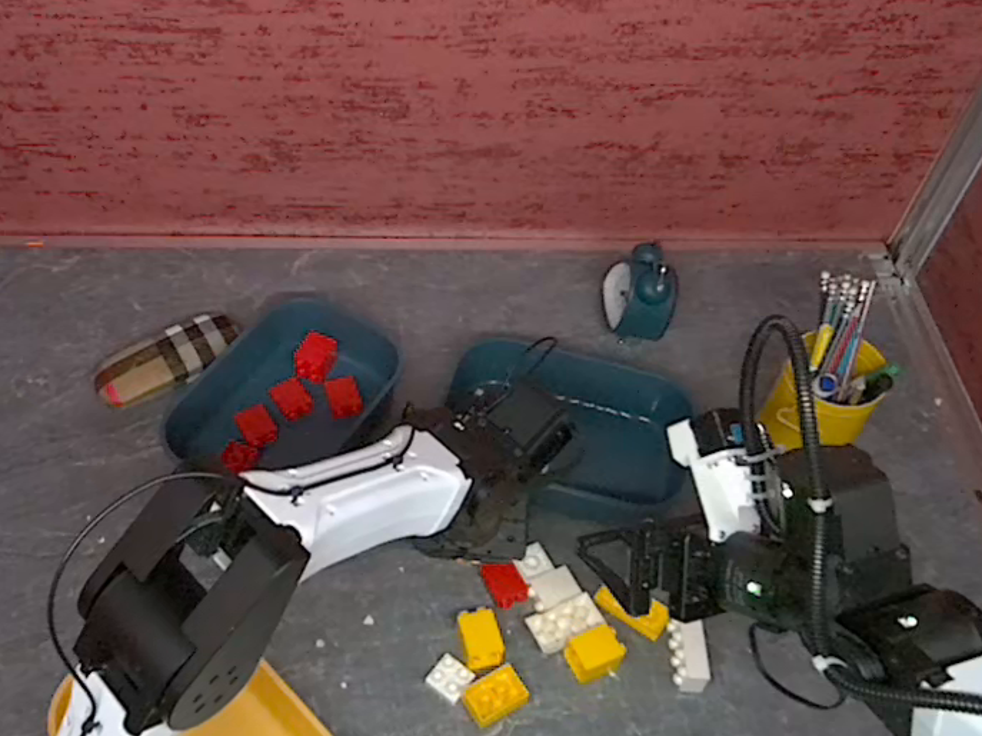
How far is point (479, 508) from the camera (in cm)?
73.1
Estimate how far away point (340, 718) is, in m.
0.878
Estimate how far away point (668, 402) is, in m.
1.026
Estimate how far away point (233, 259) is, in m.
1.246
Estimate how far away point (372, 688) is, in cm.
89.7
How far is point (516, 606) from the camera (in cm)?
94.4
